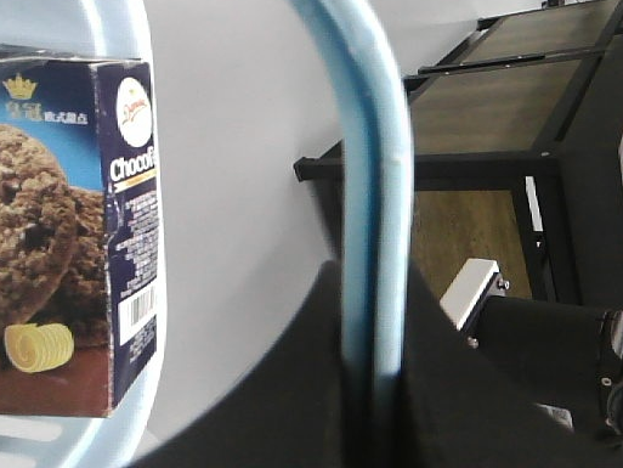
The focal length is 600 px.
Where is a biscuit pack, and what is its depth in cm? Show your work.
Pixel: (74, 161)
Opposite edges: (75, 57), (75, 415)
Apparent size = 415 - 57 = 358 px
Actual size ≈ 13.2 cm
Distance = focal length · actual size / apparent size = 600 · 13.2 / 358 = 22.1 cm
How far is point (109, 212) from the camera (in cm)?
22.6
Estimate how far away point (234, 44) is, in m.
1.411
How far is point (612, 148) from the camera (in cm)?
101.9
